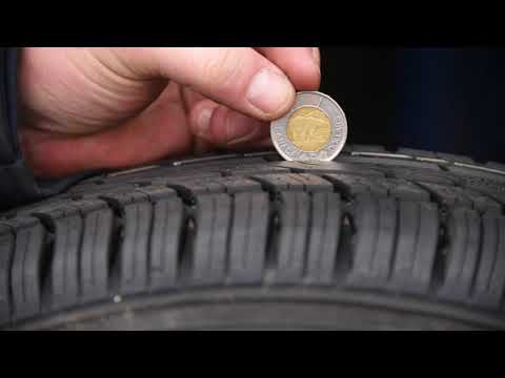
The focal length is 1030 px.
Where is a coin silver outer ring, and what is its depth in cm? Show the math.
Pixel: (306, 153)
Edges: (275, 145), (346, 119)
Apparent size = √((346 − 275)² + (145 − 119)²) = 76 px
Actual size ≈ 2.8 cm
Depth = focal length × actual size / apparent size = 1030 × 2.8 / 76 = 37.9 cm
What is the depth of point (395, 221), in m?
0.296
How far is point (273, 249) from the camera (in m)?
0.295
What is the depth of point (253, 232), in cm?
29.6
